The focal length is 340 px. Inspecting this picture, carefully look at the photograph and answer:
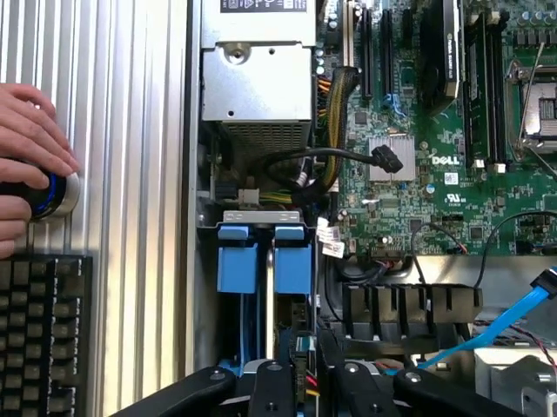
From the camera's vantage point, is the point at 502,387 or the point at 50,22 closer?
the point at 502,387

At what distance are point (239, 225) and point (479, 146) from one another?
0.818 feet

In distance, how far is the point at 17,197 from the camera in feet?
0.97

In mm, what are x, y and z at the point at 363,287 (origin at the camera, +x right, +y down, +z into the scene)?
(66, 58, 263)

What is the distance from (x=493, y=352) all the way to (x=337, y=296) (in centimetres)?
13.5

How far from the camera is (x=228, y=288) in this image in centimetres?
19.7

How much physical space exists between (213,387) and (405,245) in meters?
0.28

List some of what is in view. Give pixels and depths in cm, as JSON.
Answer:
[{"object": "disk", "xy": [291, 269], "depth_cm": 19.8}]

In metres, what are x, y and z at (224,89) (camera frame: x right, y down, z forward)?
(-0.031, -0.071, 0.196)

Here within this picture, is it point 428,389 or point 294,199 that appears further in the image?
point 294,199

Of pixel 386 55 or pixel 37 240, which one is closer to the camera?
pixel 386 55

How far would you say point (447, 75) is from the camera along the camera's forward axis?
271mm

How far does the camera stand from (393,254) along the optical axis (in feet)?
1.07

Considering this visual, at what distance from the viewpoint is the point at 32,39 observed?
0.38 m

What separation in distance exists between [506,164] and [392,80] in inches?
5.27

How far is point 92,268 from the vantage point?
0.36 m

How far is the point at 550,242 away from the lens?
0.33 metres

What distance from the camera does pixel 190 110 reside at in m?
0.19
